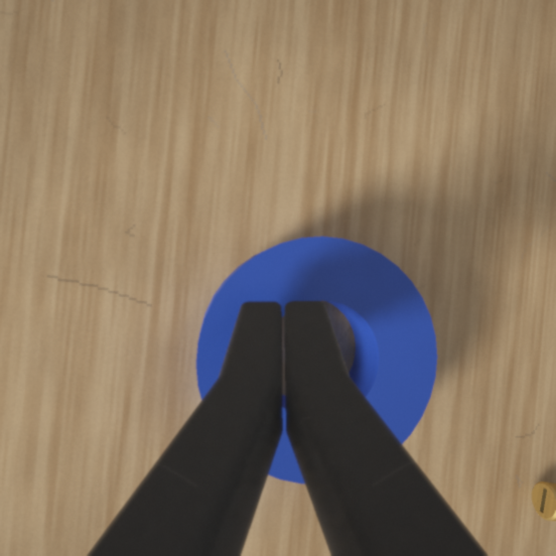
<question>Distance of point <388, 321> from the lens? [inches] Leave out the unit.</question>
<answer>4.5</answer>
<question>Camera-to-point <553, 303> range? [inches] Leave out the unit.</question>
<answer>5.7</answer>
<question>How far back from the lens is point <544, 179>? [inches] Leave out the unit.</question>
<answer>5.7</answer>
